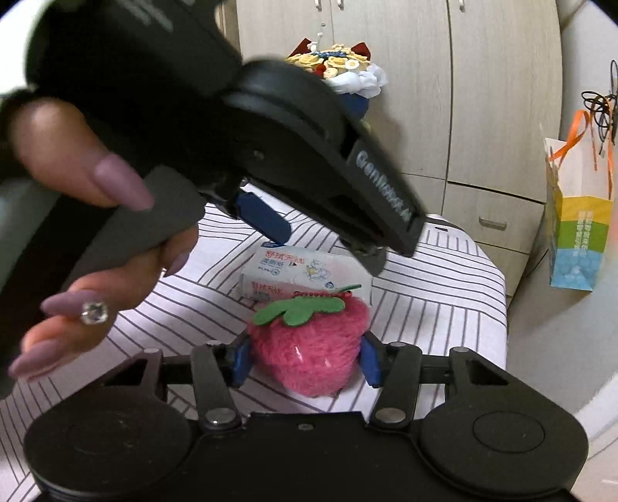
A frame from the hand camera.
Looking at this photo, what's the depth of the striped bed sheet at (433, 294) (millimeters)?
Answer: The striped bed sheet at (433, 294) sits about 194 millimeters away.
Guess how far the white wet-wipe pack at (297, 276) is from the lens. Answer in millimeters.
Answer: 179 millimeters.
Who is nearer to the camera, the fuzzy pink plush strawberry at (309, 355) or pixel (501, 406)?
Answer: It looks like pixel (501, 406) is nearer.
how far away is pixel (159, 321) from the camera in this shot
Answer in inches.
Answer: That's 7.1 inches.
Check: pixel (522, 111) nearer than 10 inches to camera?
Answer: No
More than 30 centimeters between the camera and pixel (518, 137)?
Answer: Yes
